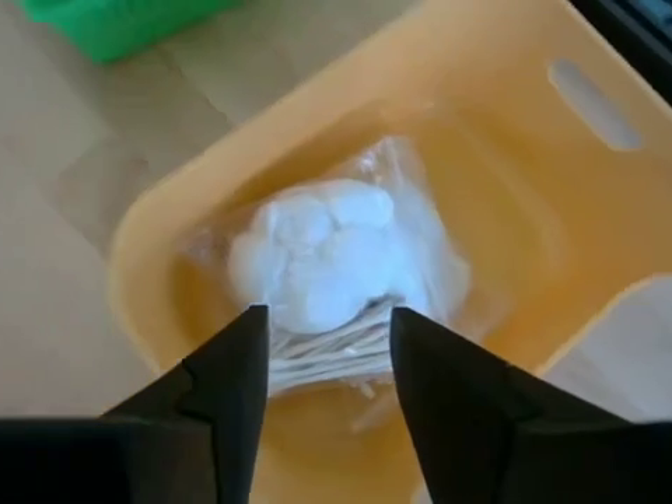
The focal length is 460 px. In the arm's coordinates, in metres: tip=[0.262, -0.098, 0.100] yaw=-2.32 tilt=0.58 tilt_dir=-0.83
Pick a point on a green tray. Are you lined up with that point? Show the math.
Green tray: pixel (112, 27)
Spot straight below the gripper: (309, 337)
Gap right in the image ≈ -0.092 m
Gap up in the image ≈ 0.145 m
Image right, in the arm's axes = (cos(yaw), sin(yaw)) = (cos(-2.32), sin(-2.32)) = (-0.681, -0.732)
Image up, in the arm's axes = (-sin(yaw), cos(yaw)) = (0.732, -0.681)
Move = gap right × image right + gap up × image up = -0.092 × (-0.681, -0.732) + 0.145 × (0.732, -0.681) = (0.169, -0.031) m
New position = tip + move = (0.262, -0.098) + (0.169, -0.031) = (0.431, -0.129) m
Distance to move = √(0.169² + (-0.031)²) = 0.172 m
Lined up (within 0.02 m)? 0.172 ≥ 0.02, so no
